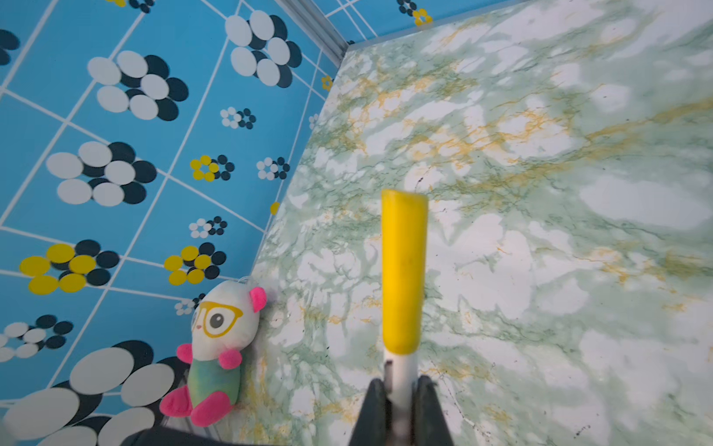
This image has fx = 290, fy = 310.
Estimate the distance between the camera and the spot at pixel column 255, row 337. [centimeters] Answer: 56.7 cm.
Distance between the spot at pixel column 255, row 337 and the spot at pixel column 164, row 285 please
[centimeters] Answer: 18.3 cm.
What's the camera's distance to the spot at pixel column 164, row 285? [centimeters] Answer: 56.9 cm.
